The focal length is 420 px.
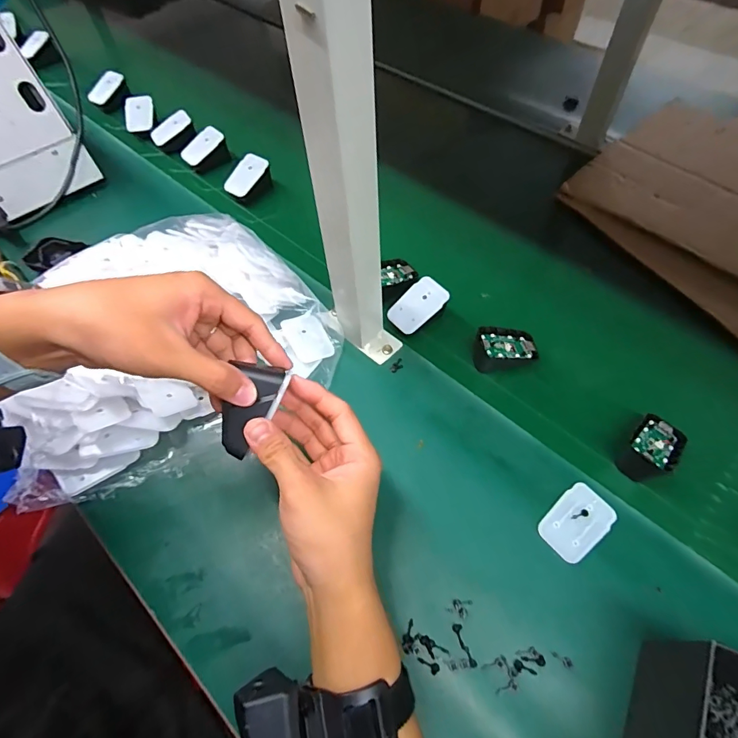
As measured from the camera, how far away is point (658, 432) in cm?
39.5

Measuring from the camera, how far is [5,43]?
533mm

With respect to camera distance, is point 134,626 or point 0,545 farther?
point 0,545

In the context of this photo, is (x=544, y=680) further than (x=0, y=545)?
No

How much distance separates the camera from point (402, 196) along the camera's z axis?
594 mm

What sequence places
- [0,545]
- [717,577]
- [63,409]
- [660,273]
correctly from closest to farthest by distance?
[717,577] < [63,409] < [660,273] < [0,545]

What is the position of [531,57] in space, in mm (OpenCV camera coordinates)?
(351, -664, 904)

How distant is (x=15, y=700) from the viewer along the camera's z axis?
1.366 ft

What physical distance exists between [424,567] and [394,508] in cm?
5.9

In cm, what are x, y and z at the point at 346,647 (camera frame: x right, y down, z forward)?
(-1.3, 17.0, 25.1)

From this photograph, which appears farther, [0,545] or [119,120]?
[119,120]

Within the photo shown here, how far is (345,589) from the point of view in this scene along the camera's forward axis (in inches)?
10.31

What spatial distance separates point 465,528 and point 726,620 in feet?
0.71

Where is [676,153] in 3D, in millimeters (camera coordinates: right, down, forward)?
(506, -352, 674)

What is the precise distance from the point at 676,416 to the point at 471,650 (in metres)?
0.31

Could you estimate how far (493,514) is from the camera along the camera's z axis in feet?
1.24

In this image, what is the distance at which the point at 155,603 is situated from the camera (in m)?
0.36

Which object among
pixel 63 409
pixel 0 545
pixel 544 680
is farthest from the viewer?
pixel 0 545

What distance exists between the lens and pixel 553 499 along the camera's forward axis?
37.7cm

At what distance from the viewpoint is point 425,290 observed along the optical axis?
1.601 ft

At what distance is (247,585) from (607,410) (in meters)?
0.39

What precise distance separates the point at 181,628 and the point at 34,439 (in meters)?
0.22

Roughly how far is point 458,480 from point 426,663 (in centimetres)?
15.2
